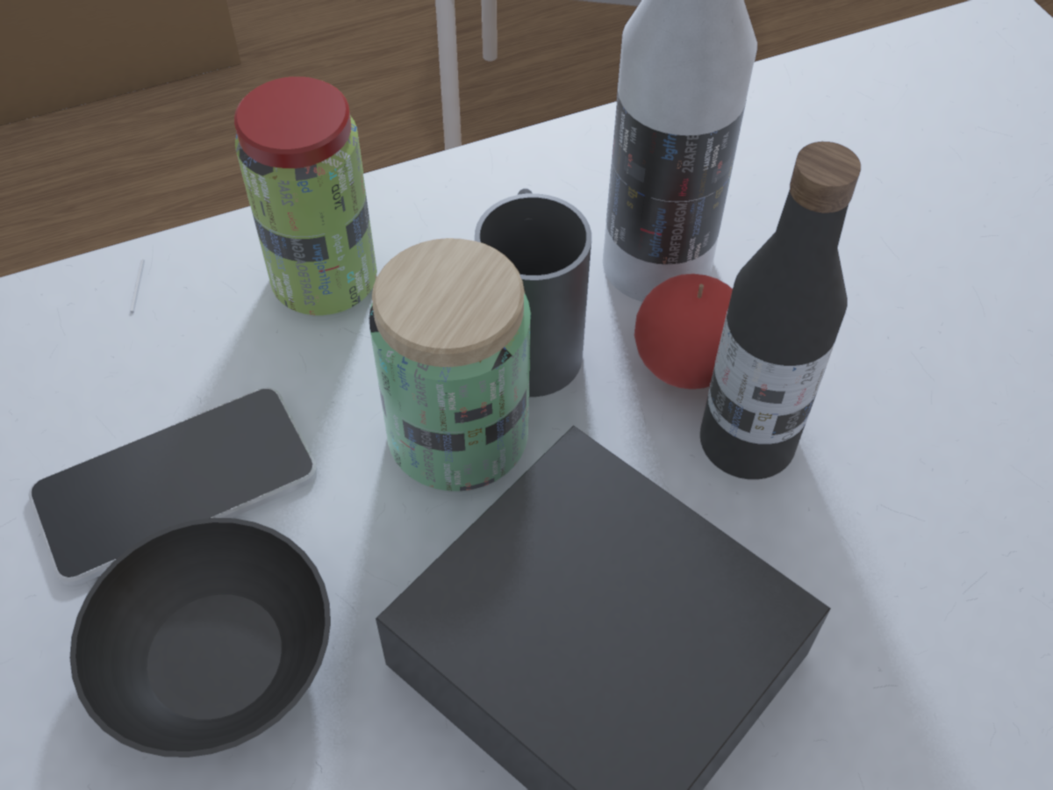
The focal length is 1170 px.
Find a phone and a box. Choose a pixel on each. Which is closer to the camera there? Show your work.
Phone: at (170, 482), depth ≈ 70.0 cm
Box: at (599, 630), depth ≈ 59.0 cm
Depths: 59.0 < 70.0
Closer: box
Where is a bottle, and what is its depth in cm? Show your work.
Pixel: (782, 322)
Opposite edges: (732, 291), (840, 327)
Span in the image = √((840 - 732)² + (327 - 291)²) = 114 px
Real span ≈ 5.8 cm
Distance from the camera = focal length · real span / span in the image = 1170 · 5.8 / 114 = 59.5 cm
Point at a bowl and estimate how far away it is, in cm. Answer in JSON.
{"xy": [200, 637], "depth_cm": 64.7}
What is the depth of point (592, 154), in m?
0.878
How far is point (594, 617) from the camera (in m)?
0.594
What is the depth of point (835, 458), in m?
0.723
